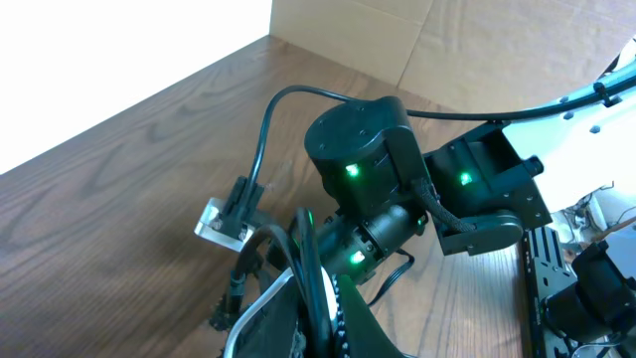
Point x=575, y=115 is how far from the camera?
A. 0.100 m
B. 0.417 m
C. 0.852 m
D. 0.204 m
D
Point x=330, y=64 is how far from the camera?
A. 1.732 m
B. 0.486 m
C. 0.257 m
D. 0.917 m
D
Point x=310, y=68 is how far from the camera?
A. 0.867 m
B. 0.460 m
A
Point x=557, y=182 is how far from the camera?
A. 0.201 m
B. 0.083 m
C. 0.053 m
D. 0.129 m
A
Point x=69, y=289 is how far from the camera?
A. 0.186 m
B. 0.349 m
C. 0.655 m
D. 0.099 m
B
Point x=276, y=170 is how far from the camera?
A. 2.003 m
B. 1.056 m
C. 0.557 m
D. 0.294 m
C
